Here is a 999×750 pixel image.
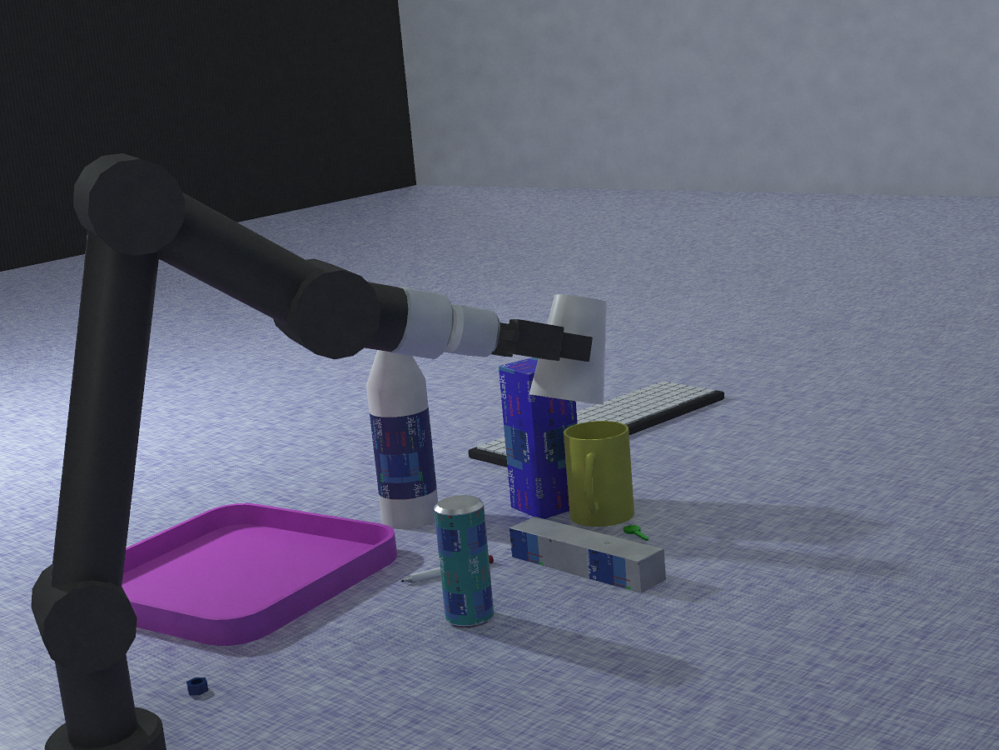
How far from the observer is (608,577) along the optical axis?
161.7cm

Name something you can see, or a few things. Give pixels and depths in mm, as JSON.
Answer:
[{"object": "cup", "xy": [571, 371], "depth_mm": 1392}, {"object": "key", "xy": [635, 531], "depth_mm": 1764}]

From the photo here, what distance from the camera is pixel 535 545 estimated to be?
169.0 cm

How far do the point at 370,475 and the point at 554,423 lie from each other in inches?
14.62

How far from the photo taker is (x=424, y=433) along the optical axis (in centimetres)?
183.8

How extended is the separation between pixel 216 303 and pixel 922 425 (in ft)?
6.402

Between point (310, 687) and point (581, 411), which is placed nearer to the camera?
point (310, 687)

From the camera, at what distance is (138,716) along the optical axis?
1328 mm

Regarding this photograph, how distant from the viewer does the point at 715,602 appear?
5.071ft

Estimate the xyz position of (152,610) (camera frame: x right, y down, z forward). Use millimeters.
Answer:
(-384, 260, 1594)

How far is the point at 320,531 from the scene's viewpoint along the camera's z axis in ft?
6.052

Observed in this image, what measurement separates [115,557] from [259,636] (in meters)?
0.337

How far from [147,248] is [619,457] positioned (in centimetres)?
76.6

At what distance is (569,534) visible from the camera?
5.496 ft

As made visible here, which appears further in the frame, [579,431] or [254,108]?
[254,108]

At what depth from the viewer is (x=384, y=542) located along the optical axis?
1727 mm

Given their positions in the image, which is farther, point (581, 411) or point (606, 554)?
point (581, 411)

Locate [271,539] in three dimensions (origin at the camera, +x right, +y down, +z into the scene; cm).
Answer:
(-29.2, 21.1, 184.9)
